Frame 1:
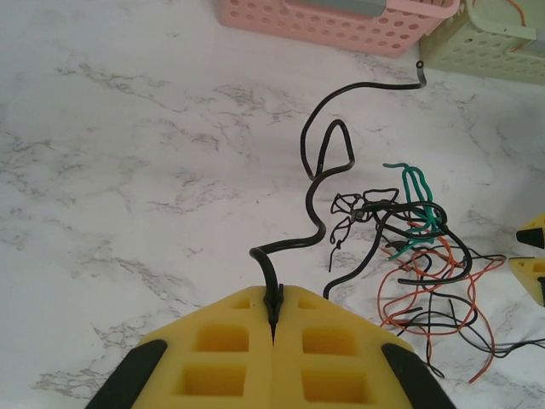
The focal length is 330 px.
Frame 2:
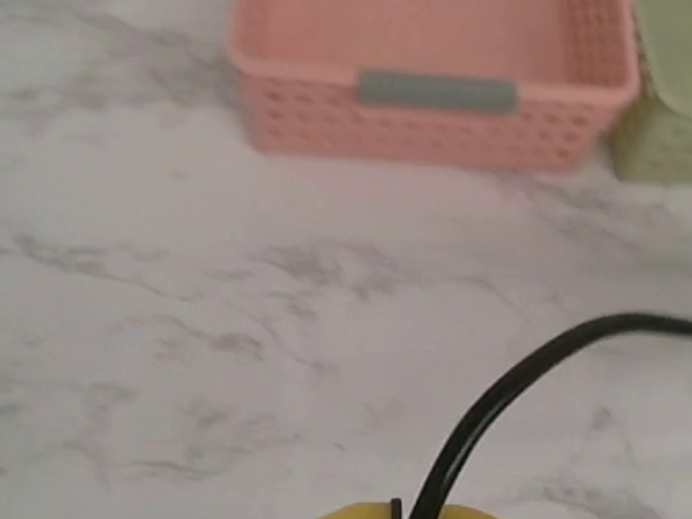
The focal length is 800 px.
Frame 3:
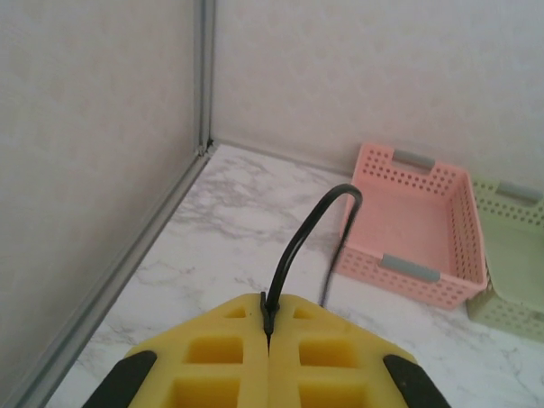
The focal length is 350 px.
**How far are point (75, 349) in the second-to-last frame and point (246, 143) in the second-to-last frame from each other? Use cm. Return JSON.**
{"value_cm": 15.2}

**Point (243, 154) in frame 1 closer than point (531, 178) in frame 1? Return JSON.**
{"value": true}

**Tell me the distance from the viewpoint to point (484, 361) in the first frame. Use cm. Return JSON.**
{"value_cm": 31.1}

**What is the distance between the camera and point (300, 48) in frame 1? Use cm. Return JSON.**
{"value_cm": 33.8}

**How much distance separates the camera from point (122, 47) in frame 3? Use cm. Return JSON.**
{"value_cm": 43.8}

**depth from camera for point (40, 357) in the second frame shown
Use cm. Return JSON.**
{"value_cm": 40.4}

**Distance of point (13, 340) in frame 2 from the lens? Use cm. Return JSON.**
{"value_cm": 40.8}

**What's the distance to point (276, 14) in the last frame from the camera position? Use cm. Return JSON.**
{"value_cm": 61.4}

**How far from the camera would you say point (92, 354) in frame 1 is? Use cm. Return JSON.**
{"value_cm": 26.1}

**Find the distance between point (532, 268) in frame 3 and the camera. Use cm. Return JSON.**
{"value_cm": 62.4}

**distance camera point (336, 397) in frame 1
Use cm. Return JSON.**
{"value_cm": 6.2}

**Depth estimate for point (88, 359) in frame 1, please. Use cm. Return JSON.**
{"value_cm": 26.0}

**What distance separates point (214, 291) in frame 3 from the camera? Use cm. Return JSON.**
{"value_cm": 50.7}

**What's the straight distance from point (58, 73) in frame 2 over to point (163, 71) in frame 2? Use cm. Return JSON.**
{"value_cm": 6.1}

